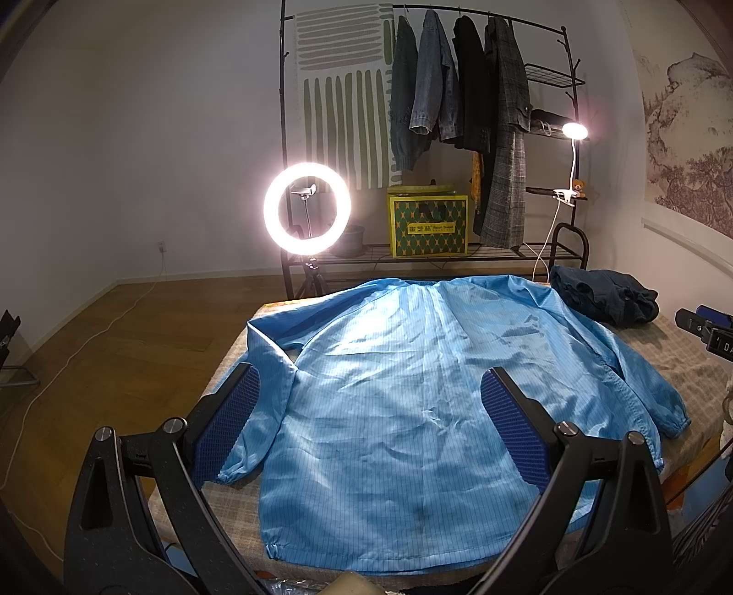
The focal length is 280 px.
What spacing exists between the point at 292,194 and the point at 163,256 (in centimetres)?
174.9

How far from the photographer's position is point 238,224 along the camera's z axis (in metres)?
1.666

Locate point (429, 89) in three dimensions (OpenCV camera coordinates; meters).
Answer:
(0.207, -0.668, 0.745)

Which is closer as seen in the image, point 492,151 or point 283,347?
point 283,347

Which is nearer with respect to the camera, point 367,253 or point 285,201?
point 285,201

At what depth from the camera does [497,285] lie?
0.670 metres

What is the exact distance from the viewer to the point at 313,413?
0.387m

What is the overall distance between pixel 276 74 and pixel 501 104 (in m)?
1.321

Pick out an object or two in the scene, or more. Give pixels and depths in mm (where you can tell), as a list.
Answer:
- lit ring light [306, 208]
- yellow box [428, 224]: 1120 mm
- checked table [678, 362]
- clip lamp [574, 130]: 732 mm
- large light-blue jacket [402, 388]: 421 mm

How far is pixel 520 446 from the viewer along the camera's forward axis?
7.5cm

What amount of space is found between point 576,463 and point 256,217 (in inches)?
72.26

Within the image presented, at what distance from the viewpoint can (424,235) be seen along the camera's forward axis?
3.731 feet

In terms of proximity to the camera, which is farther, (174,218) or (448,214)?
(174,218)

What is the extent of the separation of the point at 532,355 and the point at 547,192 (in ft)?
3.208

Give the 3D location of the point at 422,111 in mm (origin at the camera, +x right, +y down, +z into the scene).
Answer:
(179, -587, 778)

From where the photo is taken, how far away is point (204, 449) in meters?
0.063

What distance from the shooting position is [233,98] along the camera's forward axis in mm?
1335

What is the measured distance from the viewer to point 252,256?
1750 mm
